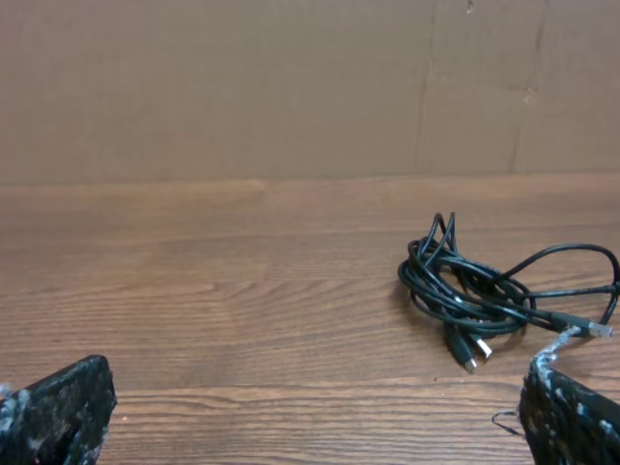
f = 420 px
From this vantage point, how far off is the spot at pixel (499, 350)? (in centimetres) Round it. 32 centimetres
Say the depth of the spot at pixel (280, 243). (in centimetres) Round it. 46 centimetres
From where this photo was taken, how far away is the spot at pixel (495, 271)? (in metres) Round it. 0.37 metres
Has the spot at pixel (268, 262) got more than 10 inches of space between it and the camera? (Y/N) Y
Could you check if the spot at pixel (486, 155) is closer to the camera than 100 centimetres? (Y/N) Y
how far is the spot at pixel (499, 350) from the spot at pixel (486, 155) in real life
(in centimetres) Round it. 37 centimetres
